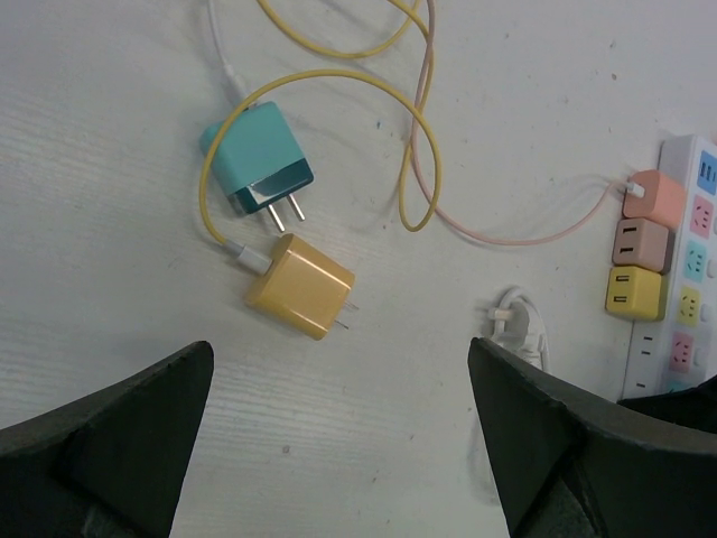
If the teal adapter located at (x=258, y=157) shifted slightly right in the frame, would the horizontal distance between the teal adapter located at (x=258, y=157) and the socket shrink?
yes
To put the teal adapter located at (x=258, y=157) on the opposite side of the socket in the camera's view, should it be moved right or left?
right
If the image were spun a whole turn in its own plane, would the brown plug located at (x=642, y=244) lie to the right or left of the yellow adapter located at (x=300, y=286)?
right
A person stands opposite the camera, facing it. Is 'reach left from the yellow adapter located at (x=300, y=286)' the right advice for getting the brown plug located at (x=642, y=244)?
yes
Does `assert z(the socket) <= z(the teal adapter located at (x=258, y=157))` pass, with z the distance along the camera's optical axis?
no
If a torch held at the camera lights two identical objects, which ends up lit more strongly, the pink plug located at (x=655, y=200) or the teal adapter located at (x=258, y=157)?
the teal adapter
